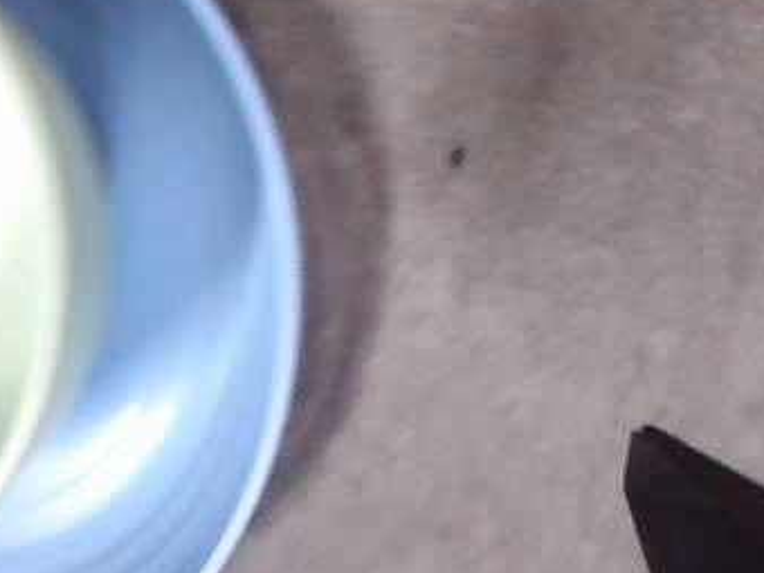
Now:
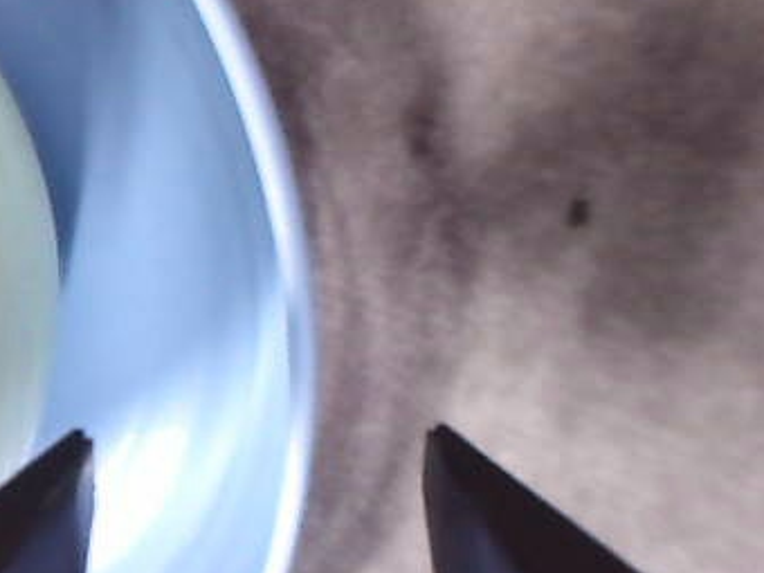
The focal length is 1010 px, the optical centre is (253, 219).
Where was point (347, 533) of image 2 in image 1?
[317, 413]
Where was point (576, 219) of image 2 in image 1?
[455, 161]
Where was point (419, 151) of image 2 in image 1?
[350, 131]
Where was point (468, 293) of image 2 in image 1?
[390, 222]
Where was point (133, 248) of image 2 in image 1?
[148, 223]
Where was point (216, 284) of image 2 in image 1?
[213, 239]
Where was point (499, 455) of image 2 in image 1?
[421, 331]
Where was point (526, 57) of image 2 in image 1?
[415, 59]
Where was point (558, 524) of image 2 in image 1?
on the gripper
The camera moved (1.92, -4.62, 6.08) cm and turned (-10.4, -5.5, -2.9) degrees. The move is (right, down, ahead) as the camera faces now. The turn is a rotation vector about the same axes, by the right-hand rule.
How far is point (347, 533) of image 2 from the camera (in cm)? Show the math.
Match in image 1: (317, 413)
Lens distortion: small
Without the rotation = (317, 413) rotated by (10.4, 5.5, 2.9) degrees = (408, 234)
Parallax in y = 234 - 533 = -299 px
Pixels from centre = 234 - 219 = 15 px
Depth = (focal length · move down - pixels from centre · move ahead) / parallax = (1010 · (-4.62) - 15 · 6.08) / (-299) = (-4666.2 - 91.2) / (-299) = -4757.4 / (-299) = 15.9 cm
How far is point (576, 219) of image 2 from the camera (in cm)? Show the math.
Match in image 1: (455, 161)
Lens distortion: small
Without the rotation = (455, 161) rotated by (10.4, 5.5, 2.9) degrees = (573, -17)
Parallax in y = -17 - 219 = -236 px
Pixels from centre = -17 - 219 = -236 px
Depth = (focal length · move down - pixels from centre · move ahead) / parallax = (1010 · (-4.62) - (-236) · 6.08) / (-236) = (-4666.2 - (-1434.88)) / (-236) = -3231.32 / (-236) = 13.7 cm
